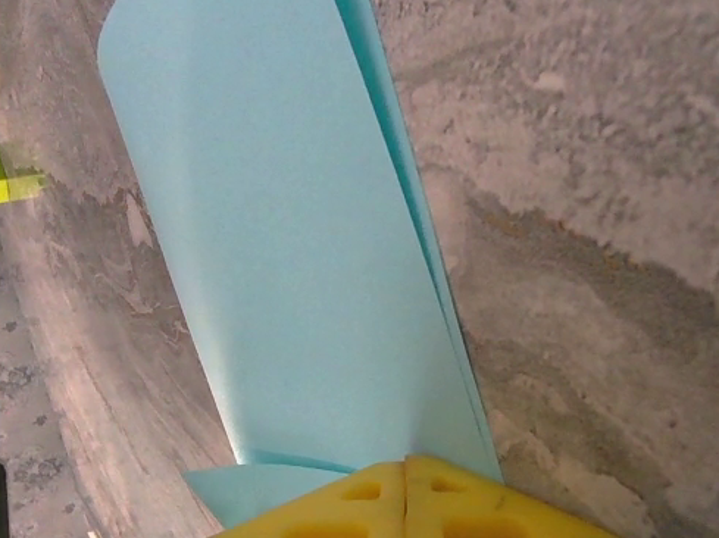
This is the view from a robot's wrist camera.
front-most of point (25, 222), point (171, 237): Point (171, 237).
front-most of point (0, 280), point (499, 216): Point (499, 216).
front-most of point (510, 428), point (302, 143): Point (510, 428).
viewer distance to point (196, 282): 14.9 cm.
